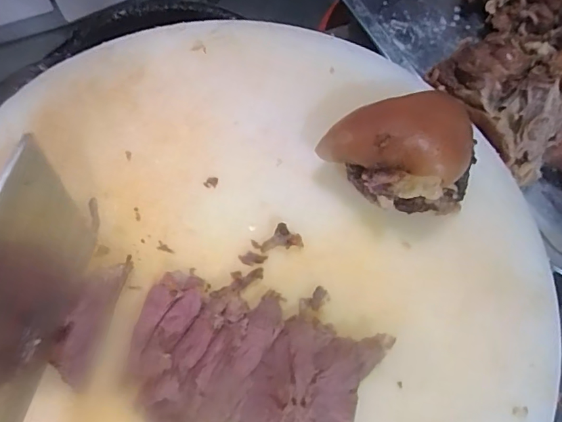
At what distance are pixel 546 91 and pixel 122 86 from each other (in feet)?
0.986

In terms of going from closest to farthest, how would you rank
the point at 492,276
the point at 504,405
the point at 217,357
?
the point at 217,357, the point at 504,405, the point at 492,276

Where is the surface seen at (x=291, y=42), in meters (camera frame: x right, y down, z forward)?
(0.008, -0.123, 0.338)

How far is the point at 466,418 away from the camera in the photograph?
24.0 cm

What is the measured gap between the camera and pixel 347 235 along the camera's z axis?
0.279 meters

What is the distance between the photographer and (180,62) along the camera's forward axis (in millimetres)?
324

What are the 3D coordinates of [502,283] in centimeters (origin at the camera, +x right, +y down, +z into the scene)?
(13.6, 4.5, 27.4)

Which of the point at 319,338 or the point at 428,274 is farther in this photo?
the point at 428,274

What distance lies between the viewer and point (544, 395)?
9.76 inches

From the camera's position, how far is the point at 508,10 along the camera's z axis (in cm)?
42.0

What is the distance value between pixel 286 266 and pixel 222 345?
6.5 centimetres

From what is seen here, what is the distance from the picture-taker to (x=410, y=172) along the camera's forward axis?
0.248 m

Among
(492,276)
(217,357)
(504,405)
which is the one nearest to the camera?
(217,357)

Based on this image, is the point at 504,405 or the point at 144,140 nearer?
the point at 504,405

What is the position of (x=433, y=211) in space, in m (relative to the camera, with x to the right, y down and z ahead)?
(0.097, 0.000, 0.286)

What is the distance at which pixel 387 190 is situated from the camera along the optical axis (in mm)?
257

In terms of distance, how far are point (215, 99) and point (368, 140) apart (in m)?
0.118

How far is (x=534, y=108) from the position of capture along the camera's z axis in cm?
33.2

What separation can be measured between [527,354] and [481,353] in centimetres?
2.7

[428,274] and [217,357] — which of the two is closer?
[217,357]

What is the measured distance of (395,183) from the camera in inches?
9.97

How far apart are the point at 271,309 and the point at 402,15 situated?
0.349 metres
